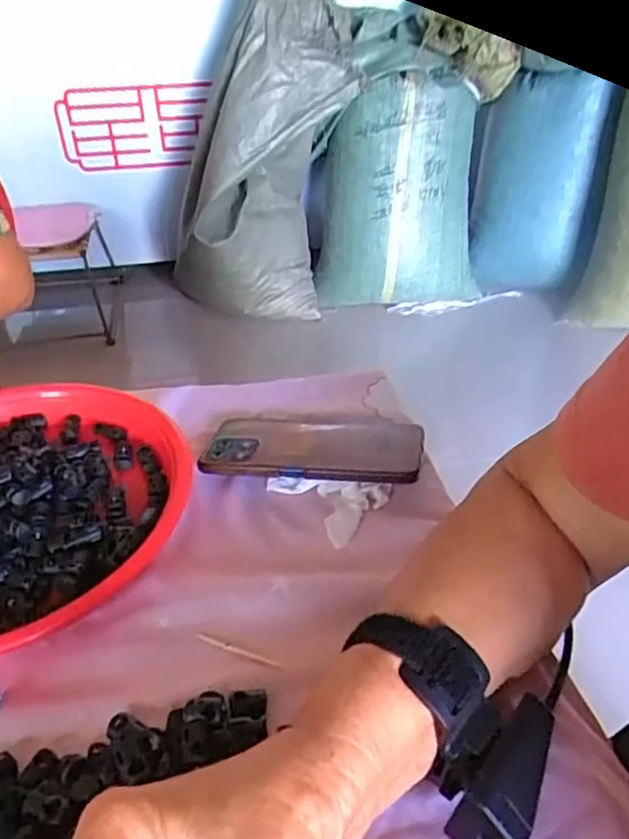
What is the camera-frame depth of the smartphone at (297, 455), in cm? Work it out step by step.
Edges: (206, 445), (422, 456)
Actual span parallel to the image plane ~ 16.7 cm
Span in the image = sqrt((422 - 206)**2 + (456 - 445)**2) = 216 px
Focal length ~ 650 px
Distance = focal length * actual span / span in the image = 650 * 16.7 / 216 = 50.3 cm
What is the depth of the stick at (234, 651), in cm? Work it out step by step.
Edges: (196, 634), (282, 668)
Actual span parallel to the image plane ~ 5.3 cm
Span in the image = sqrt((282 - 196)**2 + (668 - 634)**2) = 92 px
Distance = focal length * actual span / span in the image = 650 * 5.3 / 92 = 37.4 cm
